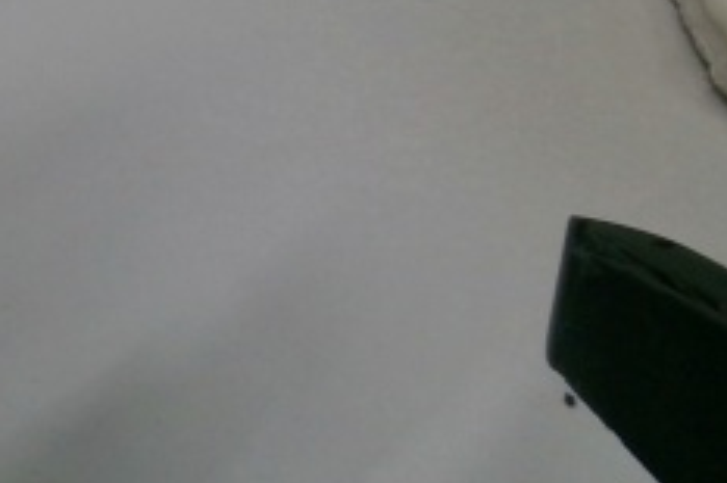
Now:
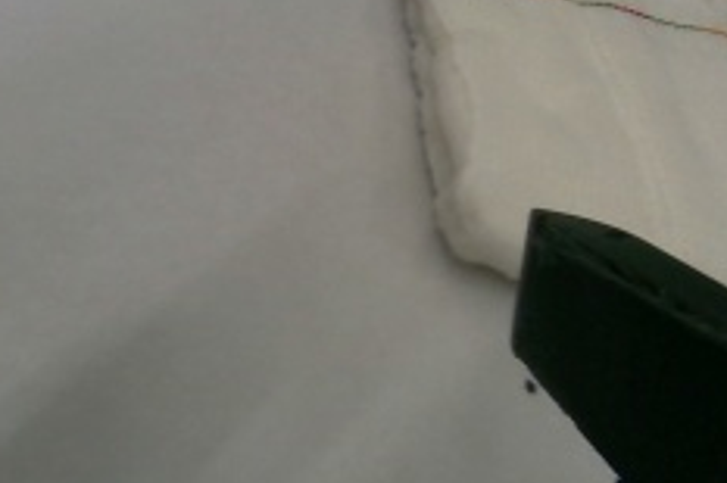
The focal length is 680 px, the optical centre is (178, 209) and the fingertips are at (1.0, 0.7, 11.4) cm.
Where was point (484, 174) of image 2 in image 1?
out of view
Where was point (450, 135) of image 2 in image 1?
[723, 20]
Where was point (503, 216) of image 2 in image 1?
out of view
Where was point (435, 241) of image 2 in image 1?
[713, 95]
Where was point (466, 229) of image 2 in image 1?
out of view
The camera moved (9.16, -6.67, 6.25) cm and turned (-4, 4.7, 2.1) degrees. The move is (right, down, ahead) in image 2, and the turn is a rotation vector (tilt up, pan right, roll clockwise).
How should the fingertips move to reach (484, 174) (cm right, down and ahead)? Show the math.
Match in image 1: out of view, so can't triangulate
Estimated depth ≈ 15.7 cm
Right of the camera = (x - centre x) * depth / focal length = (484 - 178) * 15.7 / 680 = 7.1 cm
Down from the camera = (y - centre y) * depth / focal length = (174 - 209) * 15.7 / 680 = -0.8 cm
Offset = (right, down, depth) - fingertips = (7.1, -0.8, 15.7) - (1.0, 0.7, 11.4) = (6.1, -1.5, 4.3) cm
Would closing now pinch that exact spot? no
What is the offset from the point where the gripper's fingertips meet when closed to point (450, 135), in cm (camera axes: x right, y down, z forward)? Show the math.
Match in image 1: (723, 20)
Lens distortion: small
Corrected for the turn = (723, 20) rotated by (4, -4.7, -2.1) degrees = (640, -38)
Parallax in x = 640 - 450 = 190 px
Pixels from centre = 640 - 178 = 462 px
Depth = (focal length * move right - pixels from centre * move ahead) / parallax = (680 * 9.16 - 462 * 6.25) / 190 = (6228.8 - 2887.5) / 190 = 3341.3 / 190 = 17.6 cm
Right of the camera = (x - centre x) * depth / focal length = (450 - 178) * 17.6 / 680 = 7.0 cm
Down from the camera = (y - centre y) * depth / focal length = (135 - 209) * 17.6 / 680 = -1.9 cm
Offset = (right, down, depth) - fingertips = (7.0, -1.9, 17.6) - (1.0, 0.7, 11.4) = (6.0, -2.6, 6.2) cm
Would closing now pinch that exact spot? no
